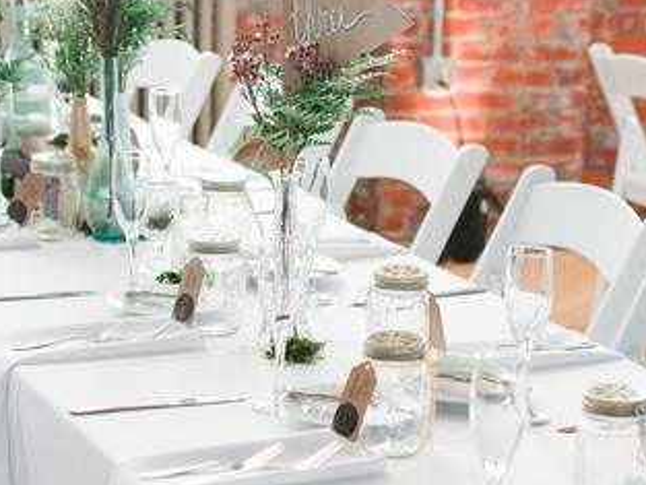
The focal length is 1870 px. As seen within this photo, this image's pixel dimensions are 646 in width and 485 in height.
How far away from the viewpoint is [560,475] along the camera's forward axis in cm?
224

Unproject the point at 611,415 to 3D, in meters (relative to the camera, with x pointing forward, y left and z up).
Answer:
(1.98, -0.31, -0.18)

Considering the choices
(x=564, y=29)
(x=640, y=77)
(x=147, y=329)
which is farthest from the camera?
(x=564, y=29)

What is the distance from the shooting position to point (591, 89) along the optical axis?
22.5ft

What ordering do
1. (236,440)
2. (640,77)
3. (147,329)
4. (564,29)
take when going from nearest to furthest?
(236,440)
(147,329)
(640,77)
(564,29)

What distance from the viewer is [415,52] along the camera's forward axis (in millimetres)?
6475

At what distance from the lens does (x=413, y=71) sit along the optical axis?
6445 mm

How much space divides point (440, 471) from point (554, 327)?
69 cm

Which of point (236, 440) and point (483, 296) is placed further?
point (483, 296)

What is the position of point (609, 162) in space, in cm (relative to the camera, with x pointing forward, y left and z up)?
(699, -108, 30)

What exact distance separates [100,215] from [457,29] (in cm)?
319

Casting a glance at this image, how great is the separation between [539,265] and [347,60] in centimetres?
53

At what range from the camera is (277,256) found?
2.63 meters

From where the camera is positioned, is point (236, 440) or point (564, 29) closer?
point (236, 440)

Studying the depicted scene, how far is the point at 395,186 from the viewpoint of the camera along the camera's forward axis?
6.46 m

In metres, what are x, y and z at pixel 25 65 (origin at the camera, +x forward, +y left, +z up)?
(3.79, 0.60, 0.36)

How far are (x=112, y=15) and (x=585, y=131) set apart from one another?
388 centimetres

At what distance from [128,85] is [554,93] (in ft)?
11.1

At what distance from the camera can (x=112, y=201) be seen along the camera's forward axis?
3.32 metres

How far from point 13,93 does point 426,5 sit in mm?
2905

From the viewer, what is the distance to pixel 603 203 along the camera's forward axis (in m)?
3.30

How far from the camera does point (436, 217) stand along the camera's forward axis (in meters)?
3.78
